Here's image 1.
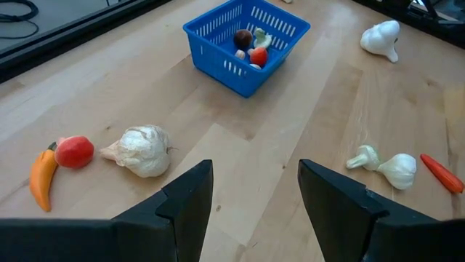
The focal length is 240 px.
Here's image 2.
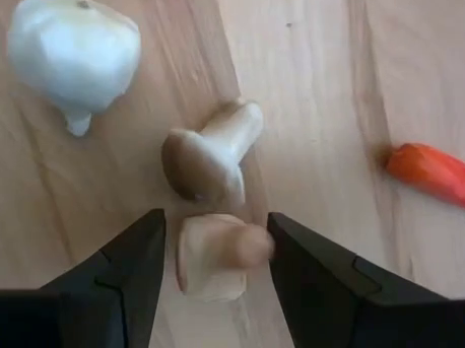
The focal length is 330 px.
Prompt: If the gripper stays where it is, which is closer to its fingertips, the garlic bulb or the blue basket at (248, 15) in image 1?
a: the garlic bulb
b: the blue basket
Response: a

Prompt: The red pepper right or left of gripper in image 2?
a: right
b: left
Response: a

